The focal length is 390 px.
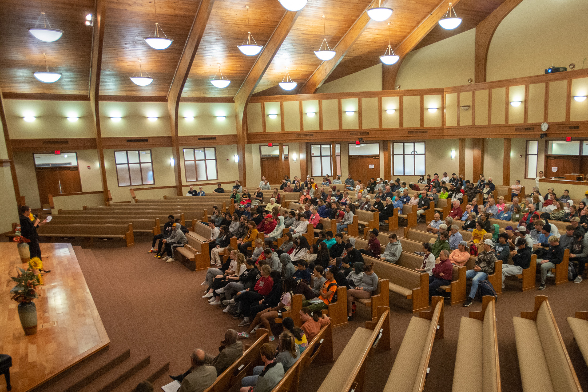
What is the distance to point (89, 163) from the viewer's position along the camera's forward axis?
15.3 meters

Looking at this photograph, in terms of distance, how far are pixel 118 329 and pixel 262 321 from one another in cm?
190

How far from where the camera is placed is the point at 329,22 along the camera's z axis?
41.5 feet

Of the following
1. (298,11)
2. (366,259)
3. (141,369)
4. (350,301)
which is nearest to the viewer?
(141,369)

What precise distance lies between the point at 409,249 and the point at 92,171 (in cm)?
1297

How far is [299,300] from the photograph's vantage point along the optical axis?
5.36 m

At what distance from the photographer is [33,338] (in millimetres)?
4691

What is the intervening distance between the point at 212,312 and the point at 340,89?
1315 centimetres

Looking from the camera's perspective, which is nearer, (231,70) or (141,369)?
(141,369)

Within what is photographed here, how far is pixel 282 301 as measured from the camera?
5.59m

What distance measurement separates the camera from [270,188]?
17.1 m

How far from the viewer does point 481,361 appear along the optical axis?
3.73 metres

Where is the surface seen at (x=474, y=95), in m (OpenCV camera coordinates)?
(6.46, -3.60, 13.98)

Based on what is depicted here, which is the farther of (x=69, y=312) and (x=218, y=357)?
(x=69, y=312)

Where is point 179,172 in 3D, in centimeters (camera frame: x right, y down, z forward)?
(-462, -95, 1575)

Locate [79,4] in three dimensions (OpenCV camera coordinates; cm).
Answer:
(-540, -481, 985)

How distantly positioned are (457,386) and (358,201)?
8069mm

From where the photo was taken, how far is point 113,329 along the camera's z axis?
17.0 ft

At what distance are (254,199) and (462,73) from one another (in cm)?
938

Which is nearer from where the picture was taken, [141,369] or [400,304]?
[141,369]

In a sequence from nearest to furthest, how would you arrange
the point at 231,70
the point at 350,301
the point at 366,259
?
1. the point at 350,301
2. the point at 366,259
3. the point at 231,70

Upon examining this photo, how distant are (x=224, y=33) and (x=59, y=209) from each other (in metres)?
8.11

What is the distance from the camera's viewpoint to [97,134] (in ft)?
47.2
